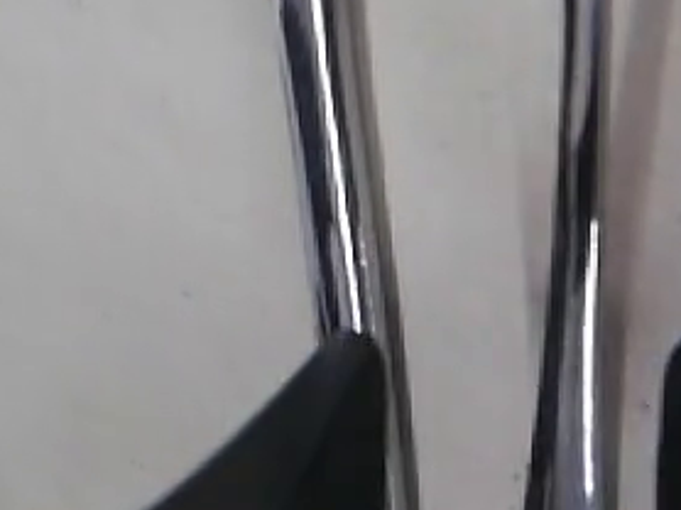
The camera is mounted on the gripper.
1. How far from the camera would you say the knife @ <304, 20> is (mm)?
152 mm
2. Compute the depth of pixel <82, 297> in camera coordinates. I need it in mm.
224 mm
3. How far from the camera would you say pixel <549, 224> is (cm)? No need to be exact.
14 cm
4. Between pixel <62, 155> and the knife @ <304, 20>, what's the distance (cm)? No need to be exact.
7 cm
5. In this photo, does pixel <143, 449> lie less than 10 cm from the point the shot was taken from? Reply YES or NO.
NO
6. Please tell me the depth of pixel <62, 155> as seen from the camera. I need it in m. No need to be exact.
0.21 m
